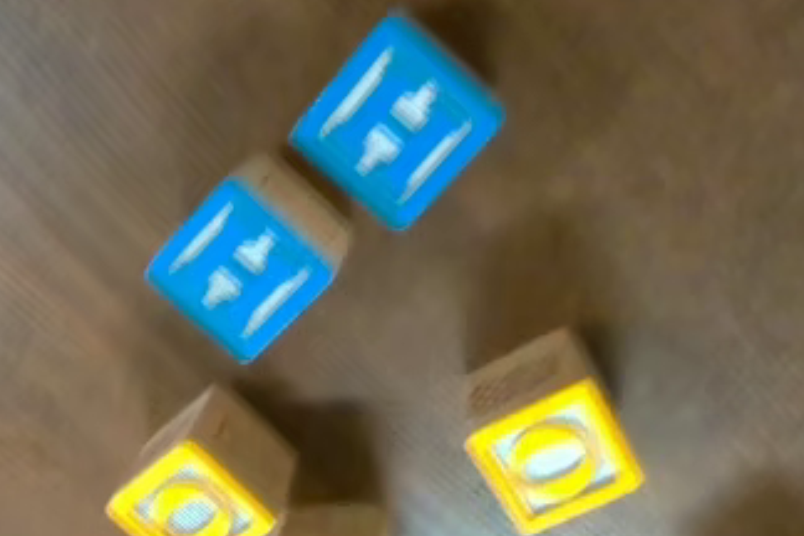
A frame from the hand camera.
To push the blue block at (x=241, y=271) off the nearer of the photo's left and right edges, which side of it do I poke, left or right?
(A) left (B) right
B
In pixel coordinates where y counts downward from the top row, which of the yellow-framed block at (x=571, y=420) or the blue block at (x=241, y=271) has the larger y value?
(A) the yellow-framed block (B) the blue block
A
If I nudge the blue block at (x=241, y=271) closer to the yellow-framed block at (x=571, y=420), which way does it travel in the photo, left or right?
(A) left (B) right
B
Treating the picture as a map oriented with south at the top, which is further south: the yellow-framed block at (x=571, y=420) or the blue block at (x=241, y=271)?
(A) the yellow-framed block (B) the blue block
B
